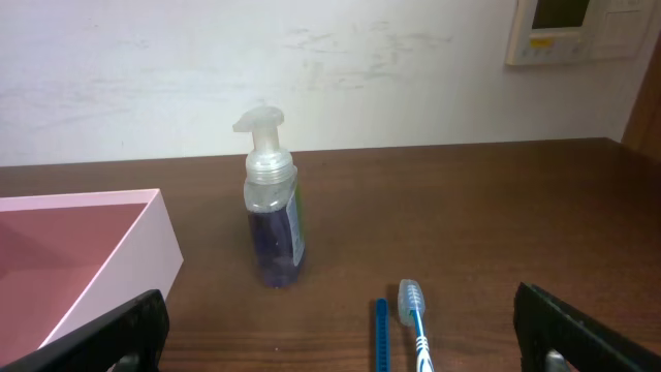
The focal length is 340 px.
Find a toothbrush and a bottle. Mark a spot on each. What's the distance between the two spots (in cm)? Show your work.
Toothbrush: pixel (409, 296), depth ≈ 28.9 cm
Bottle: pixel (272, 195), depth ≈ 28.6 cm
Gap across the image ≈ 14.6 cm
Depth gap = 28.9 − 28.6 = 0.3 cm
Straight-line distance = √(gap across the image² + depth gap²) = √(14.6² + 0.3²) = 14.6 cm
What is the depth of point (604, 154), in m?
0.567
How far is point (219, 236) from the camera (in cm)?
40.9
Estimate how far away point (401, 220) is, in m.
0.423
